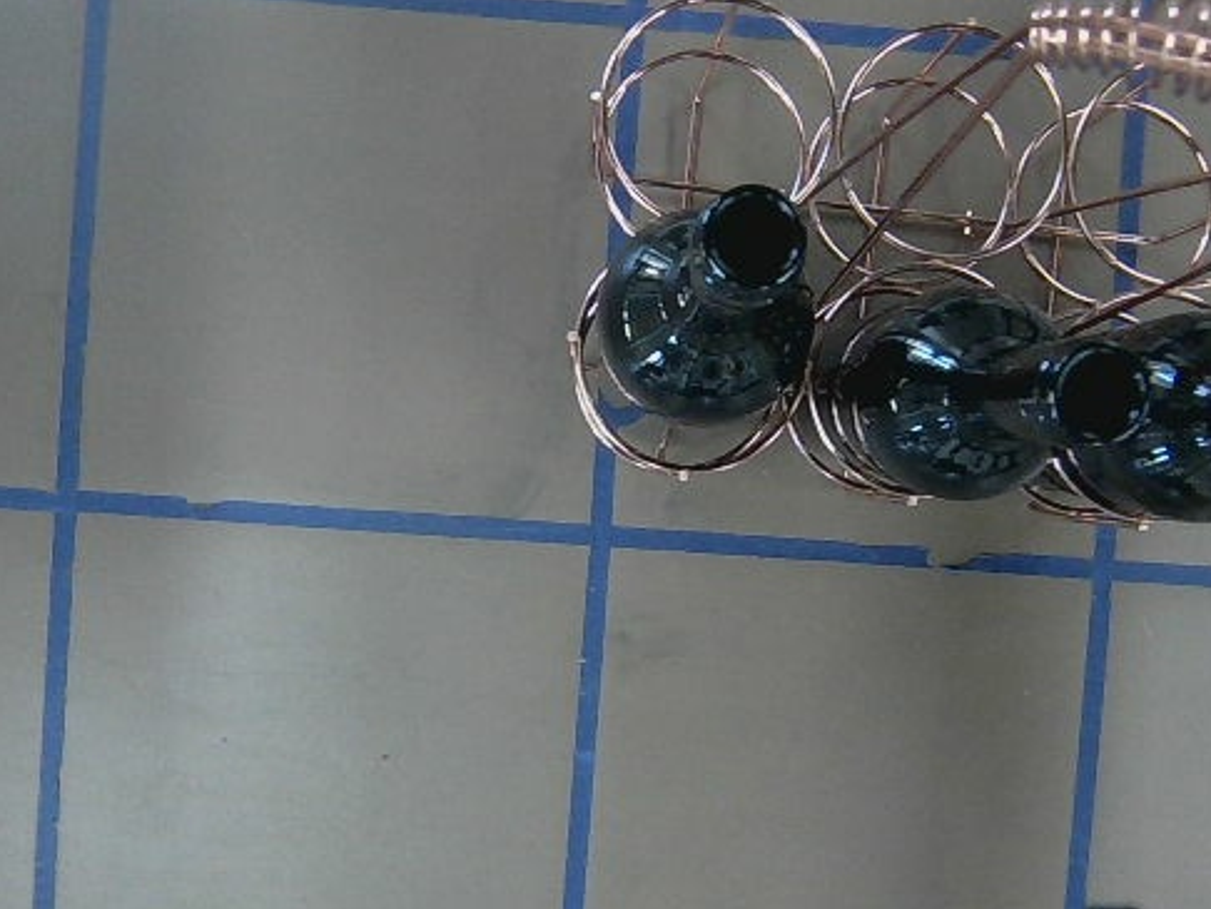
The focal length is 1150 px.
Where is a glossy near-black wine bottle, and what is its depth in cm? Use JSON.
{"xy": [728, 272], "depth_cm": 27.8}
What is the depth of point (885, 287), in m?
0.480
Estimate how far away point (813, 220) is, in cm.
52.7
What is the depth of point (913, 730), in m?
0.543
